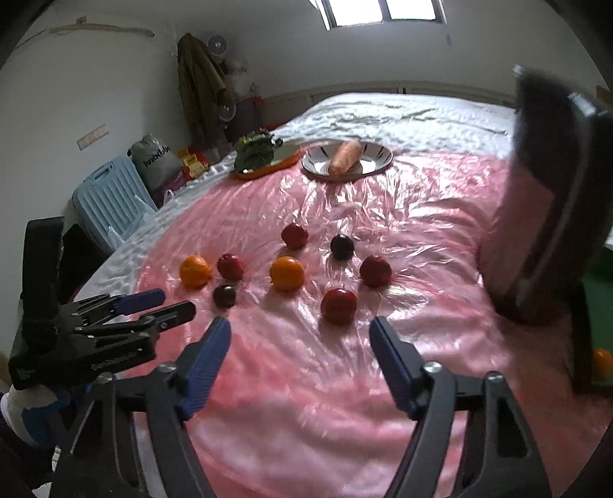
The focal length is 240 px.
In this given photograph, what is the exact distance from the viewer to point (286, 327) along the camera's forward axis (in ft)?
0.708

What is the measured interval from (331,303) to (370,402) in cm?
9.5

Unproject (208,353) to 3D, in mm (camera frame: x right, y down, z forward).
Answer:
(-39, 41, 90)

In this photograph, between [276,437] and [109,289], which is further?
[109,289]

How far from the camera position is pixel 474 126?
0.520 meters

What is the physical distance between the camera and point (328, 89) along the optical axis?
1616mm

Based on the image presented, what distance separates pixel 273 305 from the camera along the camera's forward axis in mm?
245

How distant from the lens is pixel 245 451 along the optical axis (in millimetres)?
124

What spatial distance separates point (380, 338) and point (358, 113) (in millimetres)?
902

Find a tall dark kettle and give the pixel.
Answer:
[552,214]

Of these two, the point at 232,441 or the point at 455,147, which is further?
the point at 455,147

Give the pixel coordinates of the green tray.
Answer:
[603, 299]

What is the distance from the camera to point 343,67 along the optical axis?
1.418 metres

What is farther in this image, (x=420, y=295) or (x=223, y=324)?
(x=420, y=295)

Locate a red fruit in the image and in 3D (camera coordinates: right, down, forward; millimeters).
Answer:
(338, 305), at (34, 44, 205)

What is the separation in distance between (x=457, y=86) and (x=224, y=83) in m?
1.727

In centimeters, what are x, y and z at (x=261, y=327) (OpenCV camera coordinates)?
(-3.9, 7.0, 22.3)

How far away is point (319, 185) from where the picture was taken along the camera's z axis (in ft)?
1.310

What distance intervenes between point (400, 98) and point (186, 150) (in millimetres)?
1613

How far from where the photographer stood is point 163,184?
1.333m
